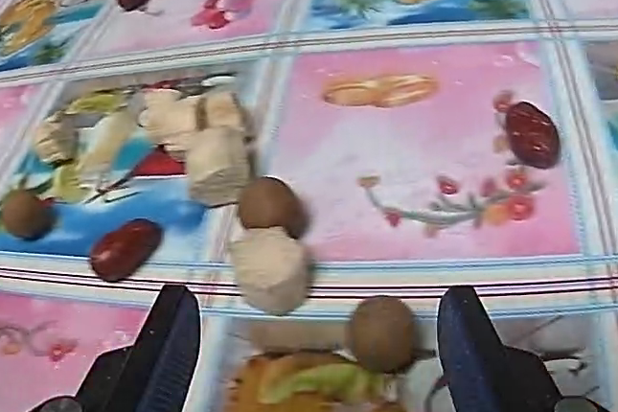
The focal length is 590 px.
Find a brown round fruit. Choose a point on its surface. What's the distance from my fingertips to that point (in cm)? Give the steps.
Where the fingertips would meet: pixel (323, 307), depth ~ 12.9 cm
Brown round fruit: pixel (383, 333), depth ~ 16.8 cm
Ahead = object depth - fingertip depth = 16.8 - 12.9 = 3.9 cm
Right of the fingertips ~ 1.8 cm
Down from the fingertips ~ 1.9 cm
Distance = sqrt(ahead**2 + right**2 + down**2) = sqrt(3.9**2 + 1.8**2 + 1.9**2) = 4.7 cm
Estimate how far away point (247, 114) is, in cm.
27.8
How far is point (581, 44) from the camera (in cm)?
26.9
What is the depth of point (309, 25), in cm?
32.5
